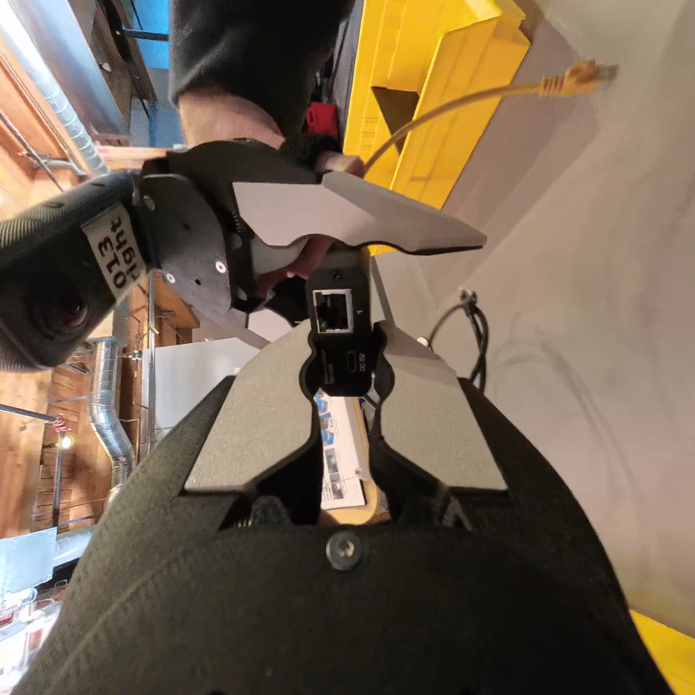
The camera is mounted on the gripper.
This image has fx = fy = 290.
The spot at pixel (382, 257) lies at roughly 27.2 in from the camera.
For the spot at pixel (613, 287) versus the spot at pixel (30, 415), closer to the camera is the spot at pixel (613, 287).
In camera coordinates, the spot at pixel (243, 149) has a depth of 4.3 in.
